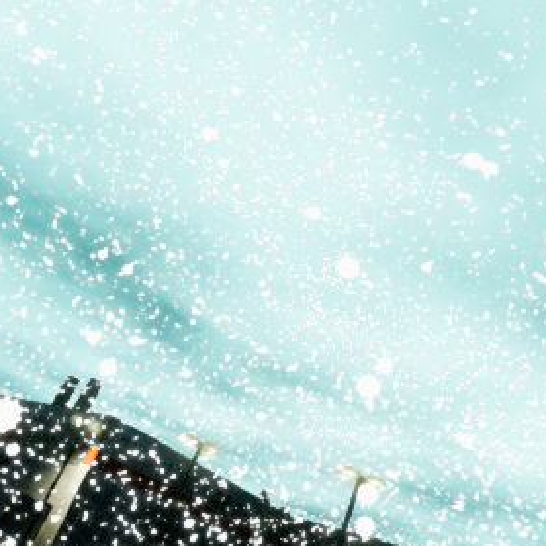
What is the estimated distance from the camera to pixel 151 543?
46.2 meters

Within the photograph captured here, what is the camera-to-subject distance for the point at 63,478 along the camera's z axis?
43.7 meters

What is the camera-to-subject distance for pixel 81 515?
42199 mm

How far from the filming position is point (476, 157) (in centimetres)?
463

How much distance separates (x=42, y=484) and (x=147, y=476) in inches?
278

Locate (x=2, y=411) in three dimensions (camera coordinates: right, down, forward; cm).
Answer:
(-137, 72, 334)

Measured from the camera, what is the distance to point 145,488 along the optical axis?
4599cm

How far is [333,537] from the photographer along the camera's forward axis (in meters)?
53.4

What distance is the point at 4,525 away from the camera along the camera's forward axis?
45.0 meters

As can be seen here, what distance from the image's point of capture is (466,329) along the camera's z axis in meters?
13.7

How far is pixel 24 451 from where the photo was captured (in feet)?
159

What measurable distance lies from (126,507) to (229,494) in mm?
9883

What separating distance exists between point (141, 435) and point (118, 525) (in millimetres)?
6165

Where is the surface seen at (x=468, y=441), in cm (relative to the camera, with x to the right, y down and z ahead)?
(209, 179, 646)

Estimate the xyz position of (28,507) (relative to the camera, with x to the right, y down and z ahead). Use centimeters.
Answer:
(-1664, 1629, 4466)
